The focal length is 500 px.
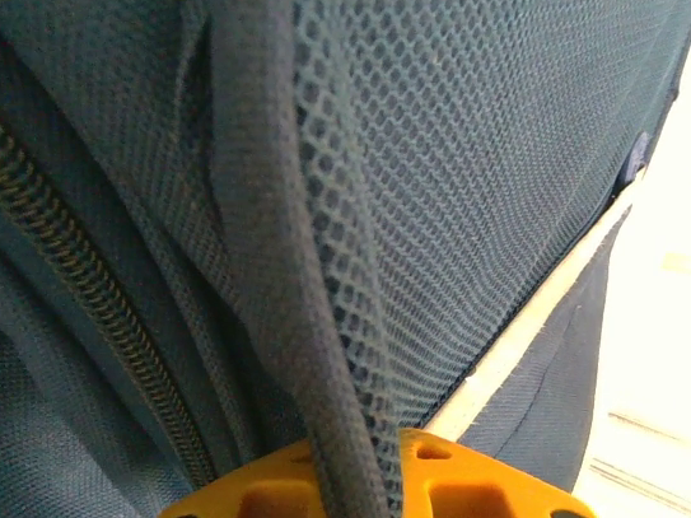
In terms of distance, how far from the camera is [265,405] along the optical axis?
3.36 inches

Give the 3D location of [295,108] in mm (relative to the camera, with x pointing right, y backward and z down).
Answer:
(-5, -48, -14)

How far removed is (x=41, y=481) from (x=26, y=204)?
0.208ft

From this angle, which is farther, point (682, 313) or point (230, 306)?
point (682, 313)

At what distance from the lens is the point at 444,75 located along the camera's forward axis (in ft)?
0.227

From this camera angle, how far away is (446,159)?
0.077 m

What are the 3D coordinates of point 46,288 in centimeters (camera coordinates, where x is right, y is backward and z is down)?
(-5.0, -8.6, 0.5)

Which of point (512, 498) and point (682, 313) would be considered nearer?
point (512, 498)

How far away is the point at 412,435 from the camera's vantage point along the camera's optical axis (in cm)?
8.6

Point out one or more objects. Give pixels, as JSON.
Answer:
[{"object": "backpack", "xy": [510, 162]}]

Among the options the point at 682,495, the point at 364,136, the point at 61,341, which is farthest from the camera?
the point at 682,495

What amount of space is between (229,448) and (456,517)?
0.147ft

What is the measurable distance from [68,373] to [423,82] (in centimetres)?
8.2

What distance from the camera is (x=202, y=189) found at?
0.062 metres

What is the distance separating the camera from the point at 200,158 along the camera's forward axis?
6.0 cm

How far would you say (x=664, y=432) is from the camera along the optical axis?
23.21 inches

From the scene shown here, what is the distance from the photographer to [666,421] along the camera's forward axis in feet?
1.943

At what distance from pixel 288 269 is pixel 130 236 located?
0.127 ft
